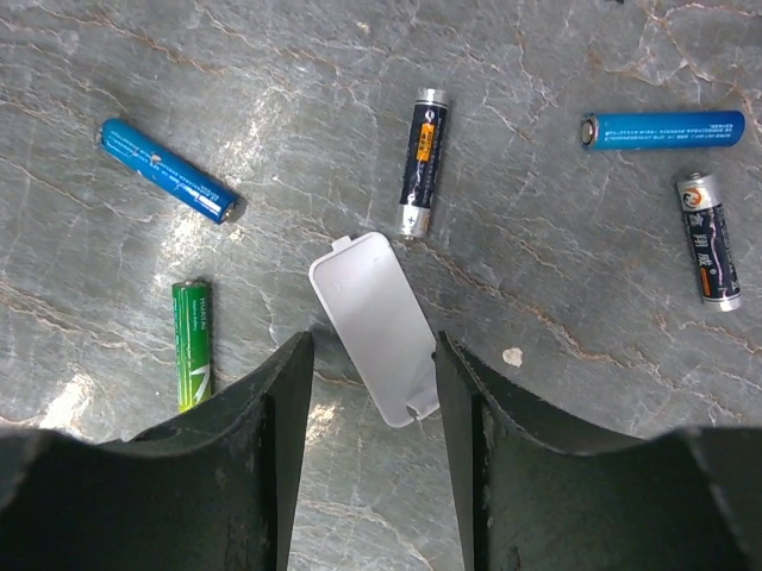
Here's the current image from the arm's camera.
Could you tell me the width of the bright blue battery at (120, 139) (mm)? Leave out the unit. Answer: 10
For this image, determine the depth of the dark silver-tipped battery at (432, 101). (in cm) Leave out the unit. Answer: 13.0
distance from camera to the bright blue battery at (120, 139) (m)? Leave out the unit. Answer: 0.133
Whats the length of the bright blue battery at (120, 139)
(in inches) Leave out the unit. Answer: 1.7
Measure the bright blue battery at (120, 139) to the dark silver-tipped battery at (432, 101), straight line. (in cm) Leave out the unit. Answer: 9.0
